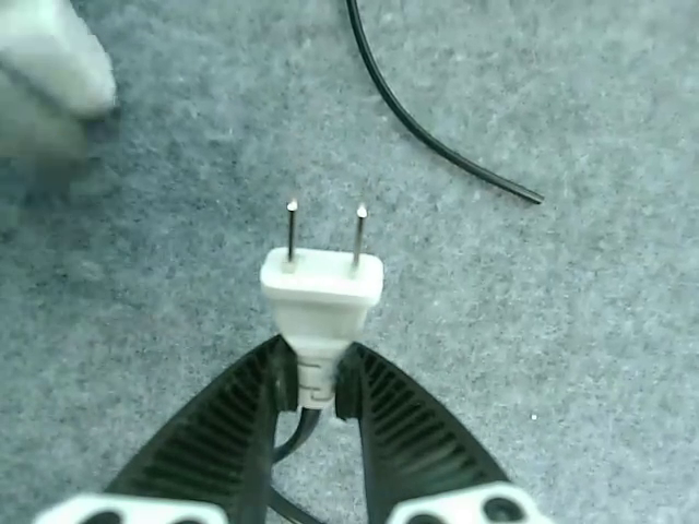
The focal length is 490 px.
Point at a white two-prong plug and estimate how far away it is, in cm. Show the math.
Position in the image: (321, 294)
Opposite edges: (260, 276), (364, 320)
Apparent span = √((364 − 260)² + (320 − 276)²) = 113 px
True span ≈ 2.4 cm
Depth = focal length × true span ÷ apparent span = 490 × 2.4 ÷ 113 = 10.4 cm
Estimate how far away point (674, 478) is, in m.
0.190
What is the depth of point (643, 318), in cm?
18.4
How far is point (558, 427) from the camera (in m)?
0.186
